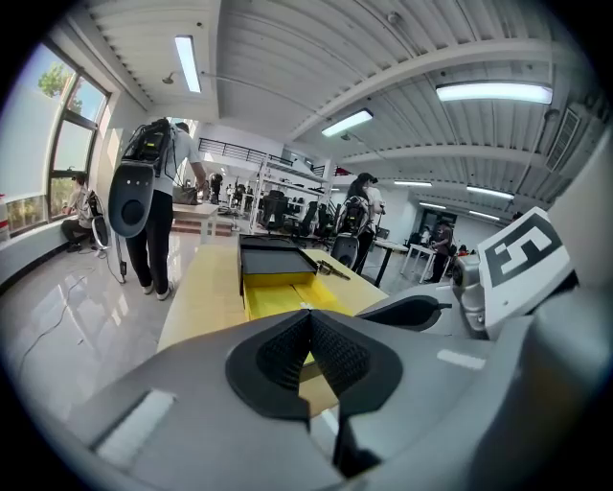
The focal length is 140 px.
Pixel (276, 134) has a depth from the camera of 1656 centimetres.
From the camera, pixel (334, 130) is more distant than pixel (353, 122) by 204 centimetres.
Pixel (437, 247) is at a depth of 1526 centimetres.
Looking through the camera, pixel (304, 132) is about 1515 centimetres away.
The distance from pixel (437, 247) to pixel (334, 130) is 1884 centimetres.
